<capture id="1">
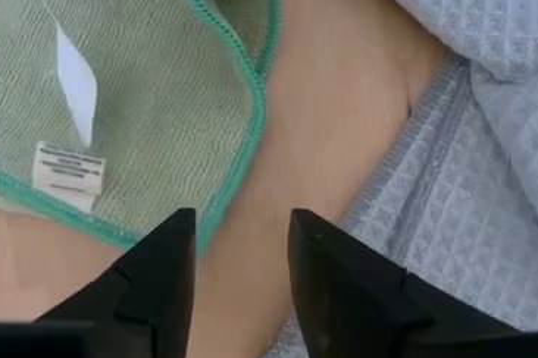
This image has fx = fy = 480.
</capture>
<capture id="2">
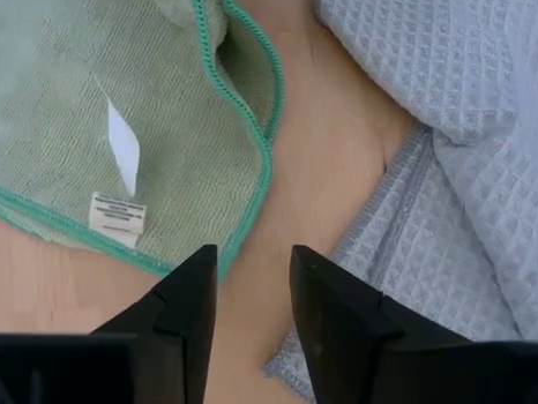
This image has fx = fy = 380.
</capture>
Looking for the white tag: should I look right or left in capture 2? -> left
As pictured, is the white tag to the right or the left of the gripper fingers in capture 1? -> left
